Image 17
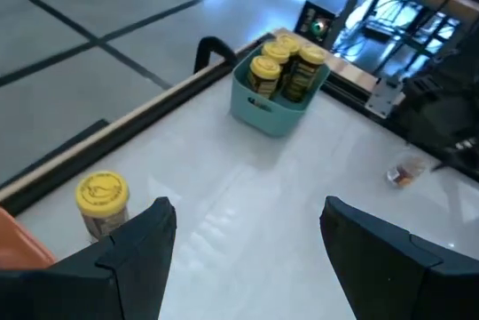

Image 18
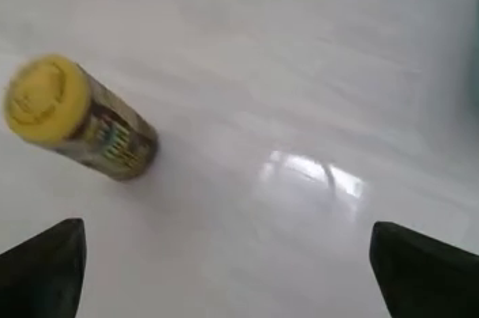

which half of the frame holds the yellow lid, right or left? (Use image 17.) Left
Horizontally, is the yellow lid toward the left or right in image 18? Left
